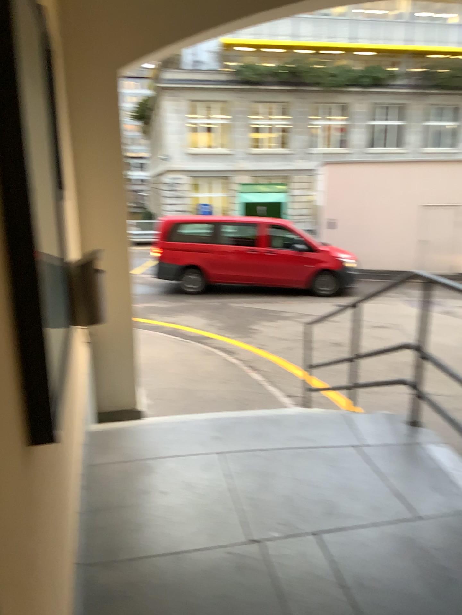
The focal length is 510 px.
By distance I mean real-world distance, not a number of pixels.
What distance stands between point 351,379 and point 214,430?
150 cm

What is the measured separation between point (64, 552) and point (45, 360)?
717 millimetres

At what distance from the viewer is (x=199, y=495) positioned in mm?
2416

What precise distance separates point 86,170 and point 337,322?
2.57m

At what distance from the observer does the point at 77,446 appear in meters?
1.92

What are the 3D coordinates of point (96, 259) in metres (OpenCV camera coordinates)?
(-1.22, -0.38, 4.64)

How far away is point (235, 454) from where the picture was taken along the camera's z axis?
2.78 meters

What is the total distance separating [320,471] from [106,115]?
3.41m

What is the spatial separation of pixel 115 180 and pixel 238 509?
10.6 ft

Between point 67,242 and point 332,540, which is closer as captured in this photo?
point 332,540

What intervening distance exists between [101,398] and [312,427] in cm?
254

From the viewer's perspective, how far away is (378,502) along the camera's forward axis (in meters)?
2.34

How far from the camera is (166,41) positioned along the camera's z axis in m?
4.30

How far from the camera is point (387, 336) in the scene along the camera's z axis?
11.9 ft

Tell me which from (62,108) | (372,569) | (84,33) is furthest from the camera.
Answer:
(84,33)

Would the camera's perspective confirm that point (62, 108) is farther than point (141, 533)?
Yes

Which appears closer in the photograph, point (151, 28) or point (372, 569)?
point (372, 569)

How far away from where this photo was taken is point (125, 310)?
4891 mm

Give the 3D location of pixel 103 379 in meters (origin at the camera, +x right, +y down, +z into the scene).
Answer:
(-1.20, 0.75, 4.84)

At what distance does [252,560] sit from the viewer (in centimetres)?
199

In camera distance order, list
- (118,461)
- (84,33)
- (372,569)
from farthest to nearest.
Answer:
(84,33) → (118,461) → (372,569)

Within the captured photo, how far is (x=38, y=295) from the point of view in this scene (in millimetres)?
1076

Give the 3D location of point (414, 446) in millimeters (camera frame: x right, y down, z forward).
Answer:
(1019, 811, 2824)
